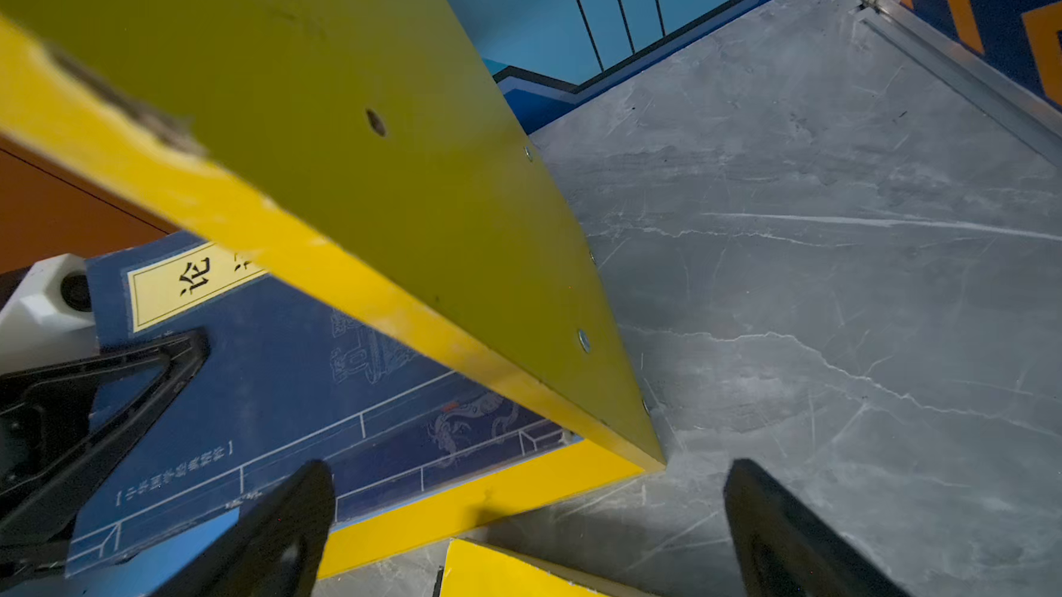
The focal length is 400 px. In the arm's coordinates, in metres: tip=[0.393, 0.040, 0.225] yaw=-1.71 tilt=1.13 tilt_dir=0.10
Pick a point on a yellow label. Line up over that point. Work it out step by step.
Yellow label: pixel (179, 282)
Going straight down, the gripper lands at: (677, 518)
Error right in the image ≈ -0.178 m
Error up in the image ≈ 0.088 m
Image right, in the arm's axes = (cos(yaw), sin(yaw)) = (cos(-1.71), sin(-1.71)) = (-0.139, -0.990)
Image up, in the arm's axes = (-sin(yaw), cos(yaw)) = (0.990, -0.139)
Move = error right × image right + error up × image up = -0.178 × (-0.139, -0.990) + 0.088 × (0.990, -0.139) = (0.112, 0.164) m
New position = tip + move = (0.393, 0.040) + (0.112, 0.164) = (0.505, 0.204) m
Length of the move = √(0.112² + 0.164²) = 0.199 m
Already lined up (within 0.02 m)? 0.199 ≥ 0.02, so no
